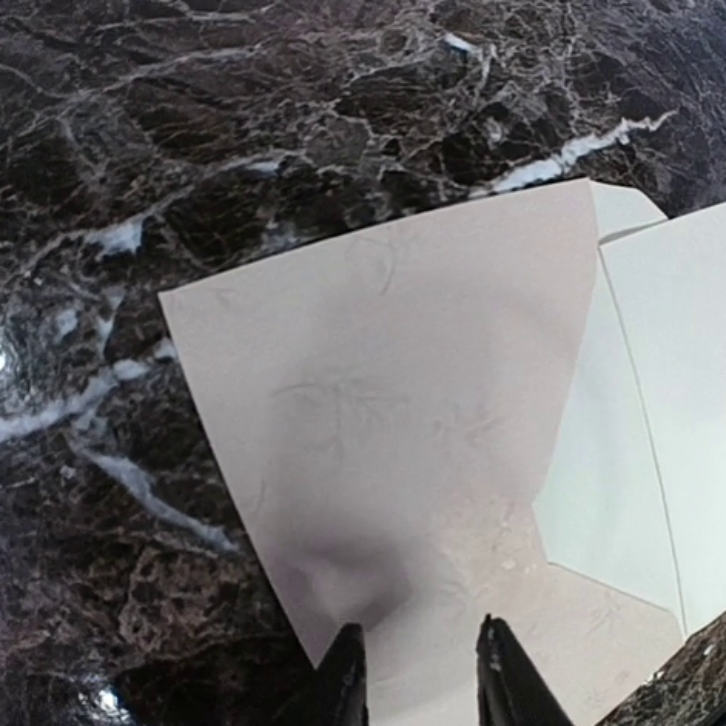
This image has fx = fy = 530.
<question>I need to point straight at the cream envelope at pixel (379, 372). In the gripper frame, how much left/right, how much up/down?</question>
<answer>0.9 centimetres left / 4.1 centimetres up</answer>
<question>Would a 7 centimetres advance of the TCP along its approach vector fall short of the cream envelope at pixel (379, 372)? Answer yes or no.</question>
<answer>No</answer>
